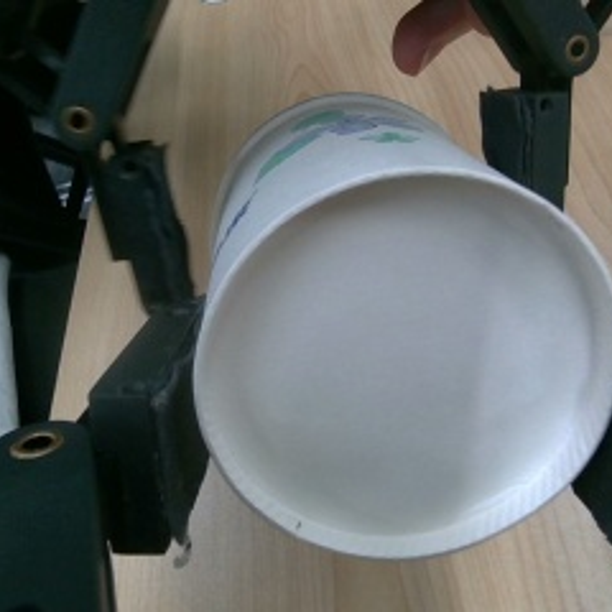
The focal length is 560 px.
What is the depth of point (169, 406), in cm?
7.0
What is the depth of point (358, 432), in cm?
7.2
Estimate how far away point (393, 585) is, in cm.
17.4
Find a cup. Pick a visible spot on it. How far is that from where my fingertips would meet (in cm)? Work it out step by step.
Where the fingertips would meet: pixel (374, 337), depth ≈ 11.2 cm
Cup: pixel (409, 368), depth ≈ 7.1 cm
Forward = object depth - fingertip depth = 7.1 - 11.2 = -4.1 cm
Right of the fingertips ≈ 0.1 cm
Down from the fingertips ≈ 0.1 cm
Straight-line distance = √(forward² + right² + down²) = √((-4.1)² + 0.1² + 0.1²) = 4.1 cm
